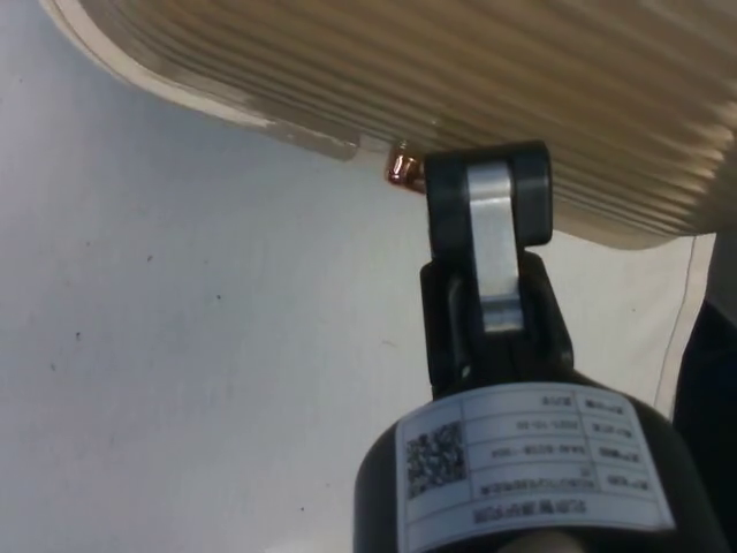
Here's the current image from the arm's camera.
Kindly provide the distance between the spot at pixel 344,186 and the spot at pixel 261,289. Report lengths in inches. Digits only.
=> 3.9
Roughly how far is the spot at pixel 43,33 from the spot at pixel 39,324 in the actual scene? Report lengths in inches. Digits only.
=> 7.7
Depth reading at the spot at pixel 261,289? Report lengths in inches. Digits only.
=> 20.3
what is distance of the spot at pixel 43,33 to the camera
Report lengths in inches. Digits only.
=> 15.5
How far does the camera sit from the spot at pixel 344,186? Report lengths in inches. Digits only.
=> 19.2
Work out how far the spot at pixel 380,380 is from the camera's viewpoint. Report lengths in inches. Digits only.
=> 23.3
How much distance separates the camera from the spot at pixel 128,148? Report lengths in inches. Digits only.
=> 17.3
